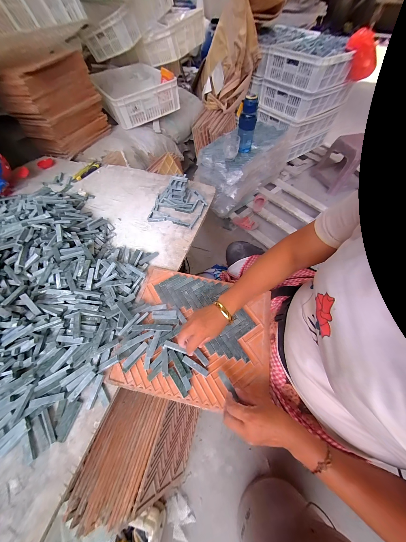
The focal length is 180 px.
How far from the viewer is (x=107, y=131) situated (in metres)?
0.923

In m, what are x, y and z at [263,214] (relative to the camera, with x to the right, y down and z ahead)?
(0.389, -0.365, 1.125)

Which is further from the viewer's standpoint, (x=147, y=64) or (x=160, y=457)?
(x=147, y=64)

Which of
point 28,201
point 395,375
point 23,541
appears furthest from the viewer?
point 28,201

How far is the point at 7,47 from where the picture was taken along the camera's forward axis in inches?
20.93

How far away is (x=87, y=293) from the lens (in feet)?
1.437

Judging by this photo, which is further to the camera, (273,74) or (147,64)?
(147,64)

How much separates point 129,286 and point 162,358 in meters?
0.205

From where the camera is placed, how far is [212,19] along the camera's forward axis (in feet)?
4.333

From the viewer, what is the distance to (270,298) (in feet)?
1.570

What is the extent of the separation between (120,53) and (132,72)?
95mm

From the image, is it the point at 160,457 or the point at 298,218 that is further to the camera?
the point at 298,218

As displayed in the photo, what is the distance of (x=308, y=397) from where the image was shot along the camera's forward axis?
0.303 m

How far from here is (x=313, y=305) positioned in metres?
0.314

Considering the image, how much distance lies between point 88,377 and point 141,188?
61.8cm

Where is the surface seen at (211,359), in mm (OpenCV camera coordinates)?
(20, 204, 406)

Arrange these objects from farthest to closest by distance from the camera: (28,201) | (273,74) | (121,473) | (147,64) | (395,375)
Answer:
(147,64) > (273,74) > (28,201) > (121,473) > (395,375)

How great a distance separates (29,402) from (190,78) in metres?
2.679

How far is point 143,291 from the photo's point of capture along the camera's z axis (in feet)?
1.543

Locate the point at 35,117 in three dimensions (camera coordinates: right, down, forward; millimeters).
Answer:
(-657, -604, 690)

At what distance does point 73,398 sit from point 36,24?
3.793ft

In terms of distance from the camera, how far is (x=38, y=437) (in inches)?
12.74

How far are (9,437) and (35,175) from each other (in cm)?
88.5
